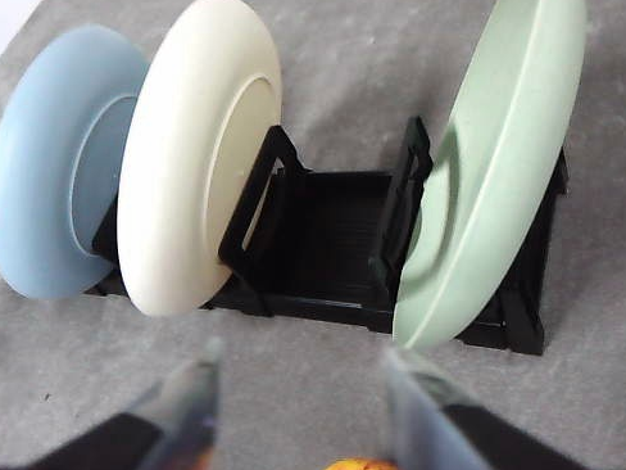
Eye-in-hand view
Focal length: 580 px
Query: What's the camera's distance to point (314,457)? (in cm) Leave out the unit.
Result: 33
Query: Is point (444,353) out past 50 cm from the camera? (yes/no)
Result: No
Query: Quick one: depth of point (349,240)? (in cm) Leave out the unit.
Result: 41
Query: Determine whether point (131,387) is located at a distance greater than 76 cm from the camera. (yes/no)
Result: No
